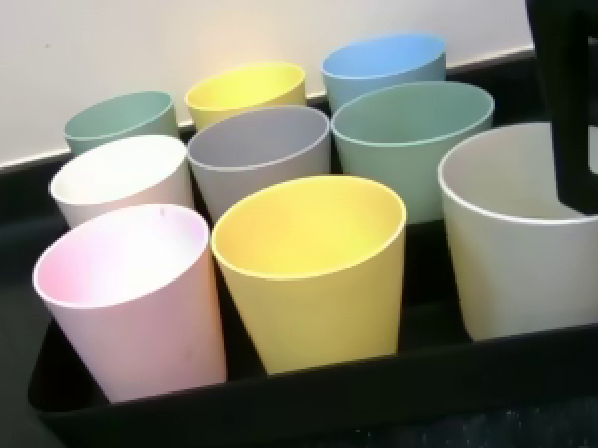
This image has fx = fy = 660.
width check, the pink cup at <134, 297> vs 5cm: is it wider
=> Yes.
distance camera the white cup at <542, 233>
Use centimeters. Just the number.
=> 23.4
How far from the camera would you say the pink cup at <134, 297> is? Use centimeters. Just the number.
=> 24.2
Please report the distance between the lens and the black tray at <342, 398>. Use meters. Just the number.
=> 0.260
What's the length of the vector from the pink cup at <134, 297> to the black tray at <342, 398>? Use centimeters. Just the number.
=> 9.2
